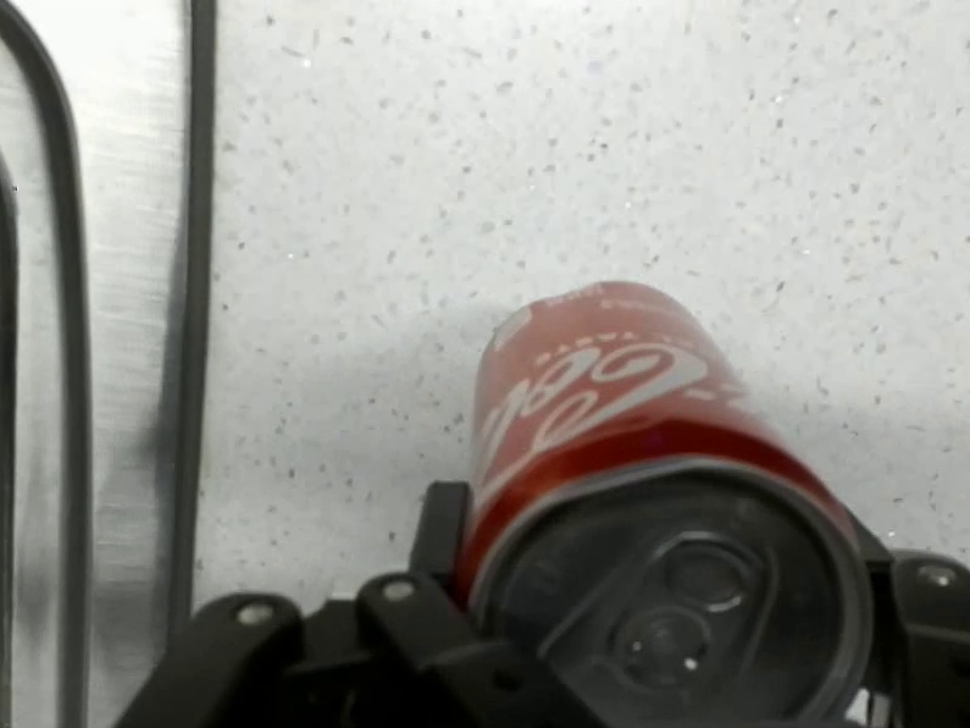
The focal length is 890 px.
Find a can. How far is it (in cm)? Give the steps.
Position in the image: (661, 563)
Endpoints: (472, 506), (842, 506)
Apparent span = 842 − 472 = 370 px
Actual span ≈ 5.3 cm
Depth = focal length × actual span / apparent span = 890 × 5.3 / 370 = 12.7 cm
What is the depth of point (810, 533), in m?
0.13
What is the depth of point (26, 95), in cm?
22.3
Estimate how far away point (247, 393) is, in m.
0.25
